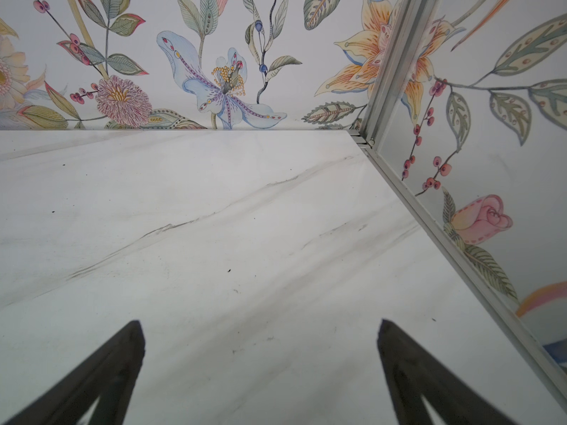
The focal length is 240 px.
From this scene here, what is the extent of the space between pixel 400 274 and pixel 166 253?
230mm

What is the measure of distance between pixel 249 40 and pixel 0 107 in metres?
0.431

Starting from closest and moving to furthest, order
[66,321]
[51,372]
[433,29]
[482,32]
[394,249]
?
[51,372], [66,321], [394,249], [482,32], [433,29]

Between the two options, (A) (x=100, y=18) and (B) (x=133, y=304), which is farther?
(A) (x=100, y=18)

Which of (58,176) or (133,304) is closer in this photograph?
(133,304)

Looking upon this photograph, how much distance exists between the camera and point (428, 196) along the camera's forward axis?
1.293 ft

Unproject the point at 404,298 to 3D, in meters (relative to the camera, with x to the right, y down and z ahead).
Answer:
(0.107, 0.071, 0.228)

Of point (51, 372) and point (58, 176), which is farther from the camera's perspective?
point (58, 176)

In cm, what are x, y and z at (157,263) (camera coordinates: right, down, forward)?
(-12.0, 4.4, 21.5)

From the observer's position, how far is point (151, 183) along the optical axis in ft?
0.954

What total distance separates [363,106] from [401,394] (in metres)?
0.483

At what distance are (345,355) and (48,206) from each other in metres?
0.332

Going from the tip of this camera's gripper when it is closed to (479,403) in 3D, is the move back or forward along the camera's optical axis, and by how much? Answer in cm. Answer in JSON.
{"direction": "back", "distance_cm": 3.1}

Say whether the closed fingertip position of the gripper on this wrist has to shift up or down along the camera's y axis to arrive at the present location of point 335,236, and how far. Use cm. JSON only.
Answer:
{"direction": "up", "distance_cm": 2.3}

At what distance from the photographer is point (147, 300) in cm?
19.1

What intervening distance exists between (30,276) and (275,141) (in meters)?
0.340

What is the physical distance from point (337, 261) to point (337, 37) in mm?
351

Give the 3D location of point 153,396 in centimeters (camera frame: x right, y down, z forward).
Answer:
(-8.5, 11.1, 15.0)

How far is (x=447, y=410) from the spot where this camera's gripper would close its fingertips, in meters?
0.059

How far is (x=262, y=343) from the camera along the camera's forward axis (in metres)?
0.183

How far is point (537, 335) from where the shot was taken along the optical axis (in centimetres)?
27.3

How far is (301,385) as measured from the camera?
169 millimetres

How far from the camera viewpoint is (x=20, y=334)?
158 millimetres

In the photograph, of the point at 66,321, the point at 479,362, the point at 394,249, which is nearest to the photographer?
the point at 66,321

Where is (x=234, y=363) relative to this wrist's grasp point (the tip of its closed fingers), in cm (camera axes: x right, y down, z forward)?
(-2.7, 5.3, 7.5)

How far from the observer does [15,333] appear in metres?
0.158

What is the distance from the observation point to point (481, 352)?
20.4cm
